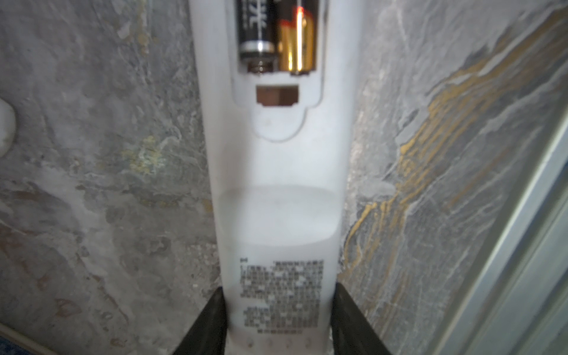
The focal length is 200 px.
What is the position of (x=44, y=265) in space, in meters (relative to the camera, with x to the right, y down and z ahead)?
(-0.121, 0.040, 0.102)

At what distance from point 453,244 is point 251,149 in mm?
103

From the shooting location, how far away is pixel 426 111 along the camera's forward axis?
0.075m

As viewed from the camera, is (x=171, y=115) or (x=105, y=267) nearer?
(x=171, y=115)

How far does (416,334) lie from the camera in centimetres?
11.1

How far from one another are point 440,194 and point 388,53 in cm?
5.9

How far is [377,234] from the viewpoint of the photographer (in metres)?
0.092

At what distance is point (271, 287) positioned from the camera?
0.222 ft

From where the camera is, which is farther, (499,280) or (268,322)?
(499,280)

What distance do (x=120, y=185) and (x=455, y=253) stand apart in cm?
15.7

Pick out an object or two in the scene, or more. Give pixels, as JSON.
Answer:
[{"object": "narrow white remote control", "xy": [278, 184]}]

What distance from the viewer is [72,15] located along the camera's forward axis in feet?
0.223

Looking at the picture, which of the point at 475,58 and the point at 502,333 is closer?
the point at 475,58

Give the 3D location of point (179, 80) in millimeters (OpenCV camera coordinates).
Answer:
(-36, -36, 74)

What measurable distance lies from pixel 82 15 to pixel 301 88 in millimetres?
79

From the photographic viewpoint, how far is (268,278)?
6.7 centimetres

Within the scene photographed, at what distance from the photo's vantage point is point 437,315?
10.7 centimetres

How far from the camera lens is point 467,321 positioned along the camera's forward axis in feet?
0.353
